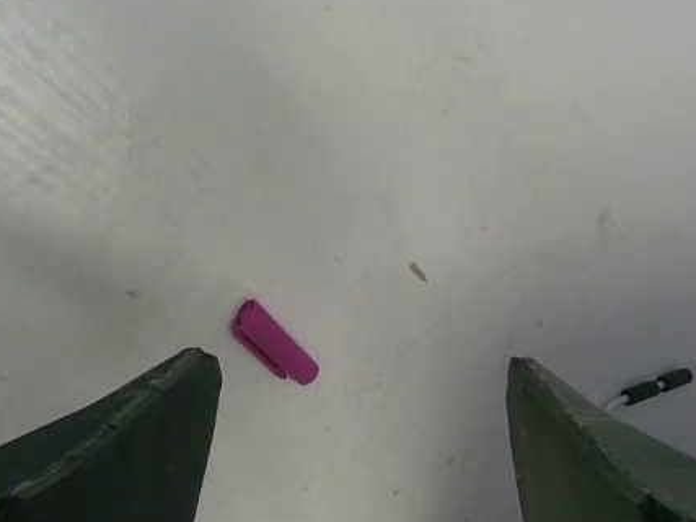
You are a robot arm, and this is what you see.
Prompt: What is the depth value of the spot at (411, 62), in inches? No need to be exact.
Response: Approx. 11 inches.

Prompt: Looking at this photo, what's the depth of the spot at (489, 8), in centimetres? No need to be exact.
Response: Approx. 30 centimetres.

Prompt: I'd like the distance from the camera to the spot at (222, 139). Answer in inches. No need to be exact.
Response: Approx. 10 inches.

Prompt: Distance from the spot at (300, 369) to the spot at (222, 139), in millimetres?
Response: Approx. 91 millimetres.

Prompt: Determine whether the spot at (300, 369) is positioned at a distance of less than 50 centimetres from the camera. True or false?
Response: True.

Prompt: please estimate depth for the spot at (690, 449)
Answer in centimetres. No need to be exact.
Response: Approx. 47 centimetres.

